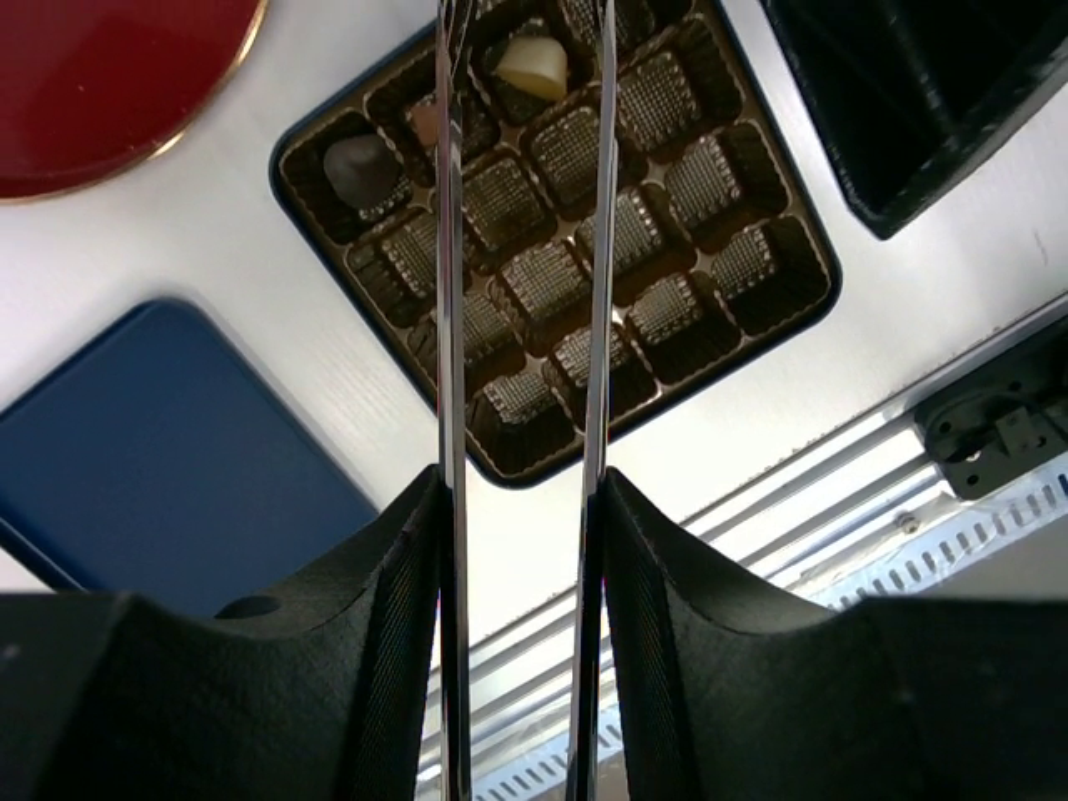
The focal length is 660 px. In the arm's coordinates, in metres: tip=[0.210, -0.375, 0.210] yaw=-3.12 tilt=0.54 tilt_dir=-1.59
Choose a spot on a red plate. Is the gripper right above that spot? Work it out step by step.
Red plate: pixel (105, 79)
Going straight down, the gripper lands at: (515, 317)
Error right in the picture ≈ -0.181 m
Error up in the picture ≈ 0.108 m
Picture right, in the arm's axes = (cos(yaw), sin(yaw)) = (cos(-3.12), sin(-3.12)) = (-1.000, -0.022)
Picture up, in the arm's axes = (-sin(yaw), cos(yaw)) = (0.022, -1.000)
Move = error right × picture right + error up × picture up = -0.181 × (-1.000, -0.022) + 0.108 × (0.022, -1.000) = (0.183, -0.104) m
New position = tip + move = (0.210, -0.375) + (0.183, -0.104) = (0.393, -0.479) m
Length of the move = √(0.183² + (-0.104)²) = 0.210 m
Lined up (within 0.02 m)? 0.210 ≥ 0.02, so no
